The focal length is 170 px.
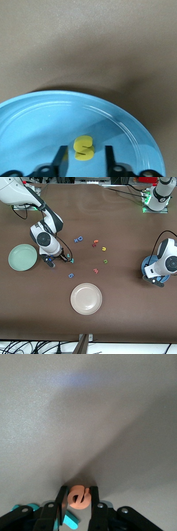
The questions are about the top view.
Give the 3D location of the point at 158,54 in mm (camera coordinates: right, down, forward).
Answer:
(64, -31, 151)

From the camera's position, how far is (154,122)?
0.169 meters

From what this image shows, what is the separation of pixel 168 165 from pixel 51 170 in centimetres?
13.5

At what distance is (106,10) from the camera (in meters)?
0.143

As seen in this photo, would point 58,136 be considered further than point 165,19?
Yes

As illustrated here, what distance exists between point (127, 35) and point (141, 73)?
0.036 metres

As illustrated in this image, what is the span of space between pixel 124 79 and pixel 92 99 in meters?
0.041

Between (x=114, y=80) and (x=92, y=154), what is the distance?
0.248ft

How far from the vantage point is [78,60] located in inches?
6.11

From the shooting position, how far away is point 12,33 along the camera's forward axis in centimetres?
15.2

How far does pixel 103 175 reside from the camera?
18.2 centimetres

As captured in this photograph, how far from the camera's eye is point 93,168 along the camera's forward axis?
0.593 feet

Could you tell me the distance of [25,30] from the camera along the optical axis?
0.151 metres

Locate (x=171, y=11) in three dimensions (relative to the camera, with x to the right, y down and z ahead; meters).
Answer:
(0.070, -0.065, 0.141)

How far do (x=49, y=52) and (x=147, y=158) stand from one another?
5.36 inches

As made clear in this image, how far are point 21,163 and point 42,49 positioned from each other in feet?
0.400

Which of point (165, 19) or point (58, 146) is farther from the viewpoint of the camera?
point (58, 146)

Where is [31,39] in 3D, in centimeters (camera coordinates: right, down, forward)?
(-5.0, -4.3, 15.3)

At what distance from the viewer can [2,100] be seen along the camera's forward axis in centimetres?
17.0

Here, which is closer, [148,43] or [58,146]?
[148,43]

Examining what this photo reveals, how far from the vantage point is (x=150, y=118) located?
0.551 ft
